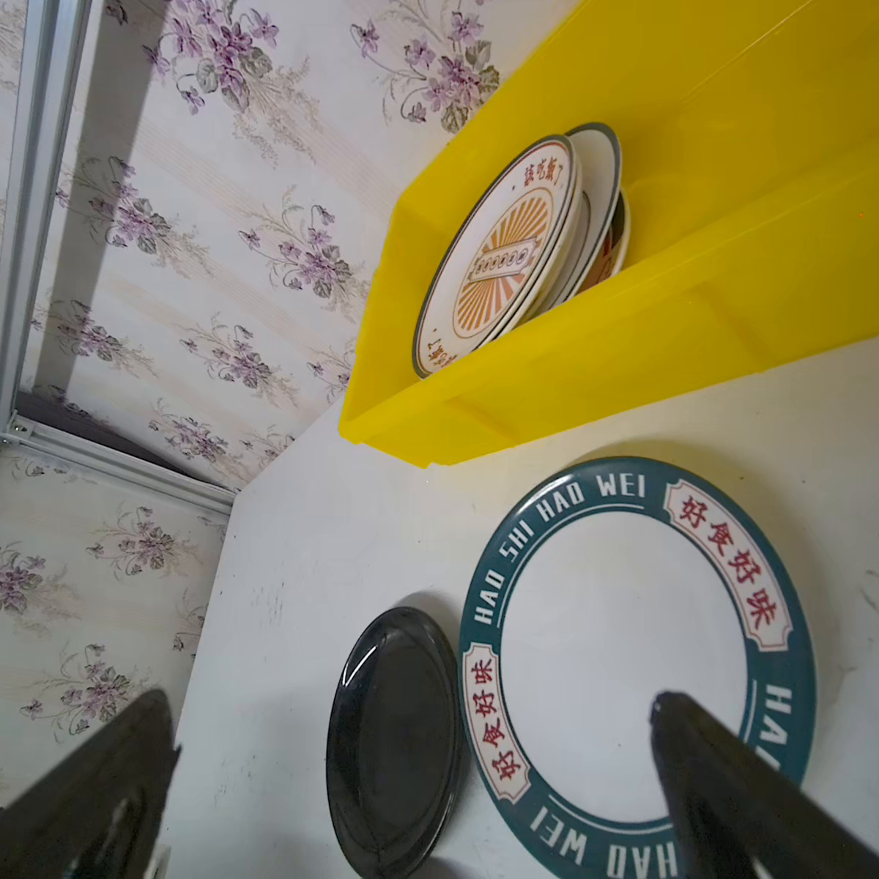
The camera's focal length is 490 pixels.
the plastic bin @ [864, 151] is the destination; in depth from the camera, the green-rimmed plate @ [630, 596] goes closer
As seen in the photo, from the gripper the plastic bin @ [864, 151] is off to the right.
As viewed by the camera, the green-rimmed plate @ [630, 596] sits, relative to the gripper fingers, on the right.
best vertical move in the frame to get closer to the plastic bin @ [864, 151]: up
For the green-rimmed plate @ [630, 596] versus the plastic bin @ [864, 151] in the camera frame, the vertical direction is down.
